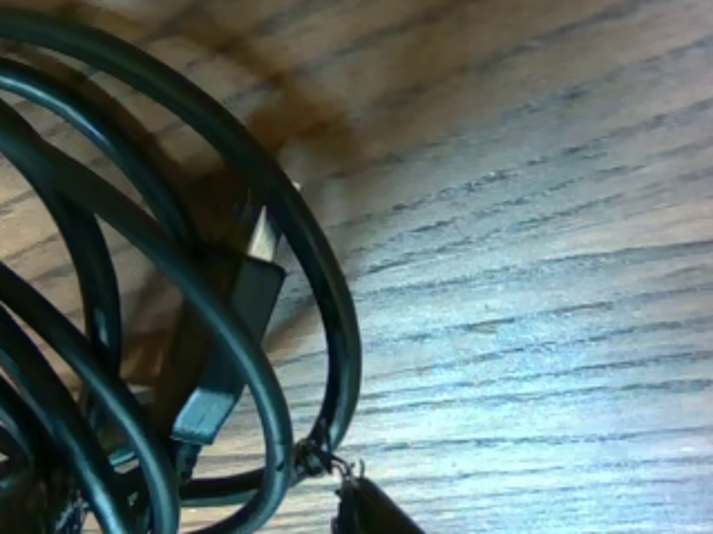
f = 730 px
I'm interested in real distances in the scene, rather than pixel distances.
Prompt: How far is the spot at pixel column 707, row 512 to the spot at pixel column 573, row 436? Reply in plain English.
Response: Straight line: 2.9 cm.

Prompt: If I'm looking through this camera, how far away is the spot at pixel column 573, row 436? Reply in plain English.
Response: 13.6 cm from the camera.

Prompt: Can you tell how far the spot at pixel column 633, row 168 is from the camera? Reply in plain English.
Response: Depth: 10.9 cm.

